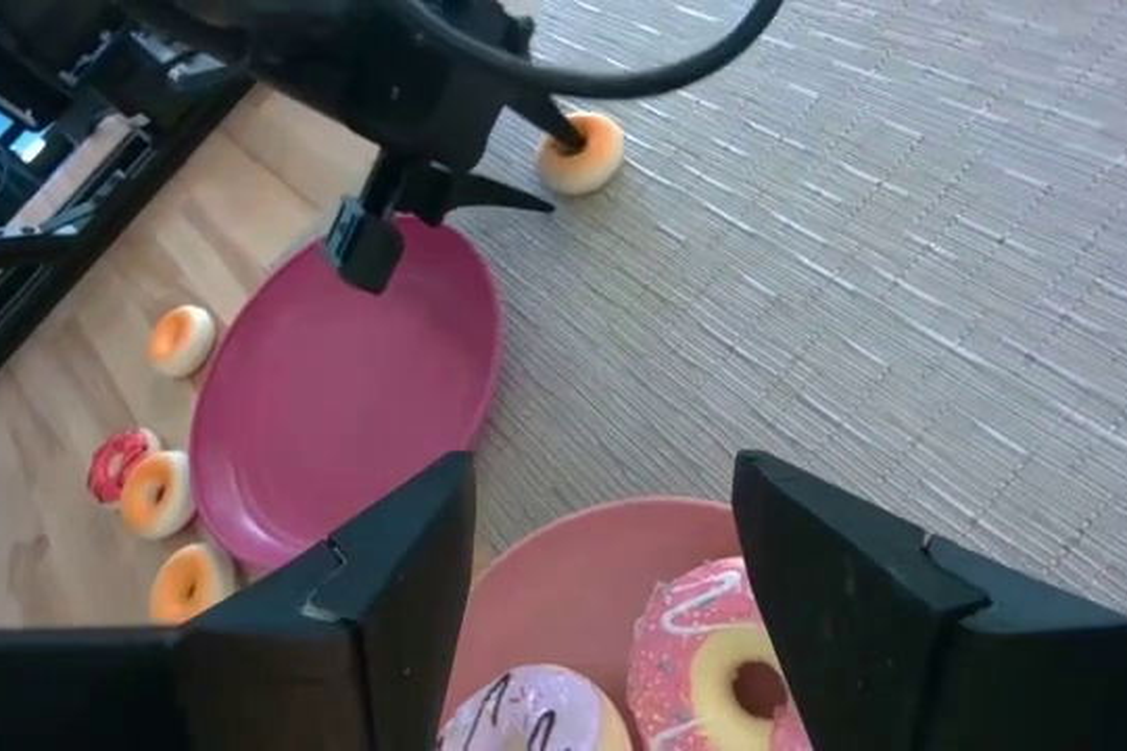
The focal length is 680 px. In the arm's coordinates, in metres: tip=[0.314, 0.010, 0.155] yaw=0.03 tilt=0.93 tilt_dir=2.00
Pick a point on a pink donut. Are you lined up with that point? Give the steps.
Pink donut: pixel (735, 668)
Spot straight below the gripper: (801, 616)
Offset right in the picture ≈ -0.019 m
Offset up in the picture ≈ -0.017 m
Picture right, in the arm's axes = (cos(yaw), sin(yaw)) = (cos(0.03), sin(0.03)) = (1.000, 0.030)
Picture up, in the arm's axes = (-sin(yaw), cos(yaw)) = (-0.030, 1.000)
Move = offset right * picture right + offset up * picture up = -0.019 * (1.000, 0.030) + (-0.017) * (-0.030, 1.000) = (-0.018, -0.018) m
Goal = tip + move = (0.314, 0.010) + (-0.018, -0.018) = (0.296, -0.008) m
Length of the move = sqrt((-0.018)^2 + (-0.018)^2) = 0.025 m
Lined up (within 0.02 m)? 0.025 >= 0.02, so no
